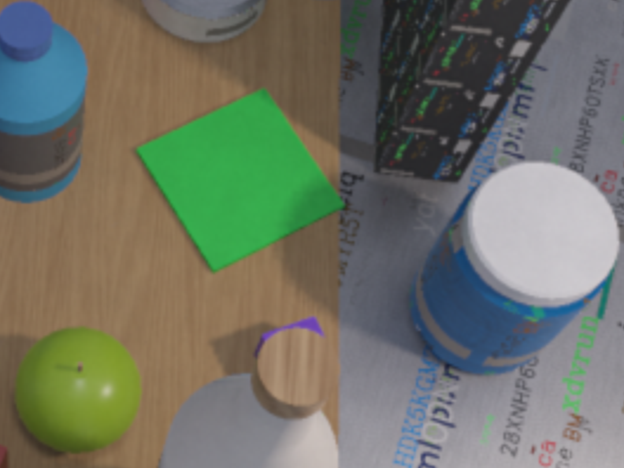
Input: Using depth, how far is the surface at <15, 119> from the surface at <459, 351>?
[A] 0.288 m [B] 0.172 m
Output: A
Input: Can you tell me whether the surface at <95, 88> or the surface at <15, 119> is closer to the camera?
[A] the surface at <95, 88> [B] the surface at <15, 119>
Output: B
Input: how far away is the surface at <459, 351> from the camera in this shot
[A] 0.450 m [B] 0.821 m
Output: B
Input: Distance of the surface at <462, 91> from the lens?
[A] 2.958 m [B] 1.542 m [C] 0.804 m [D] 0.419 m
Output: C
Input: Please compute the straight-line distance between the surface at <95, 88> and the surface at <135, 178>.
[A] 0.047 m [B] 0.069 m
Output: B
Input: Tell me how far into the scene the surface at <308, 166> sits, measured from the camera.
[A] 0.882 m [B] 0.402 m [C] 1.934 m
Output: A
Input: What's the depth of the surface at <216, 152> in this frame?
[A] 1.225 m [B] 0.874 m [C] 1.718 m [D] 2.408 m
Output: B
